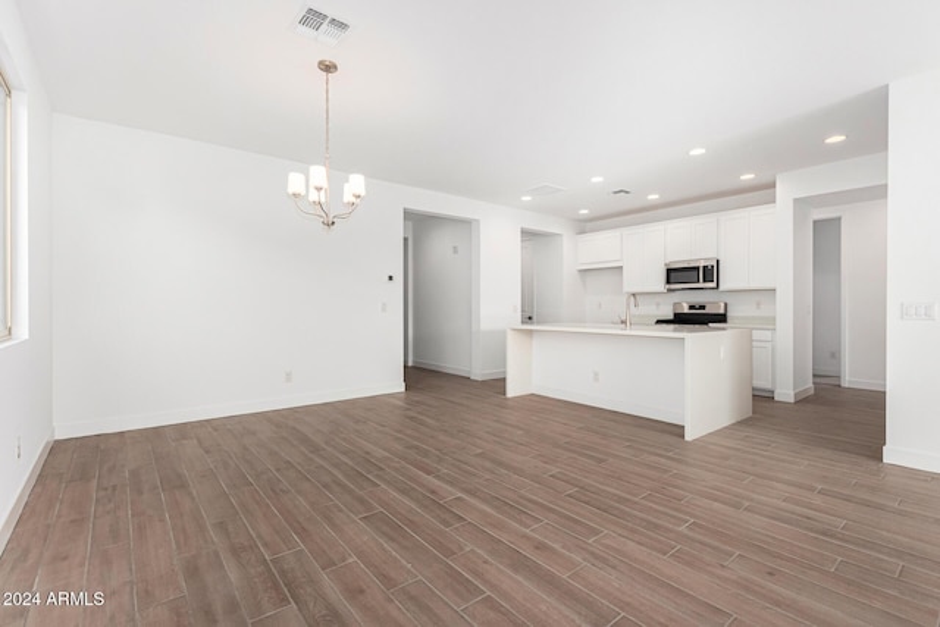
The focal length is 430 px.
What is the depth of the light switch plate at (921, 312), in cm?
292.8
